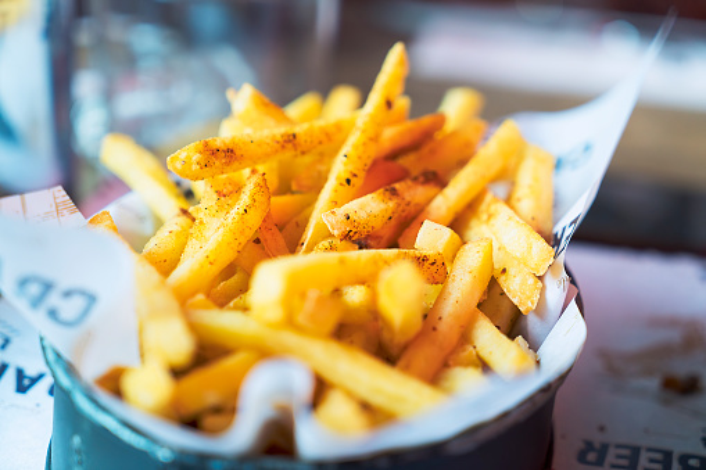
**Question:** Could you tell me how far apart the surface at column 50, row 215 and the golden french fry @ column 322, row 361 really are? Answer in cm.
**Answer:** The straight-line distance between the surface at column 50, row 215 and the golden french fry @ column 322, row 361 is 8.6 centimetres.

**Question:** depth of the surface at column 354, row 372
Answer in cm.
**Answer:** In this image, the depth of the surface at column 354, row 372 is roughly 21.0 centimetres.

**Question:** Camera-to-golden french fry @ column 322, row 361 range? Answer in cm.
**Answer:** The camera is separated from the golden french fry @ column 322, row 361 by 21.2 centimetres.

